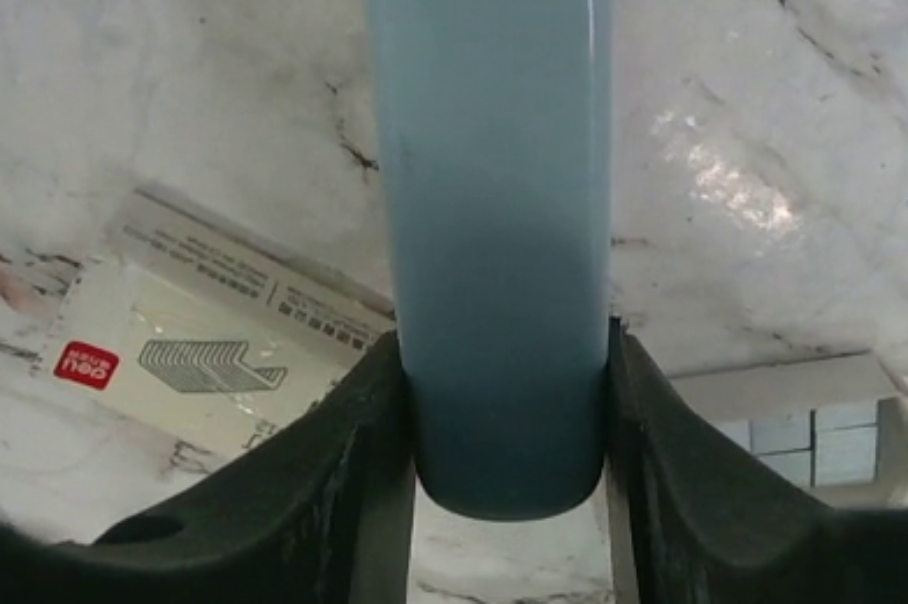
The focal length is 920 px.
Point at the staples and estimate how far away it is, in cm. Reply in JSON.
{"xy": [816, 416], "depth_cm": 17.3}
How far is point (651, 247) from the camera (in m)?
0.160
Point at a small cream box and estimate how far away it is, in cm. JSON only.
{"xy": [193, 331], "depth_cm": 14.7}
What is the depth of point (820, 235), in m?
0.160
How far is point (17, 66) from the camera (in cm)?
14.0
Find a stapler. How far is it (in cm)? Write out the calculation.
Position in the image: (484, 66)
Endpoints: (378, 122), (610, 117)
Apparent span = sqrt((610 - 378)**2 + (122 - 117)**2) = 232 px
True span ~ 2.8 cm
Distance = focal length * true span / apparent span = 920 * 2.8 / 232 = 11.1 cm
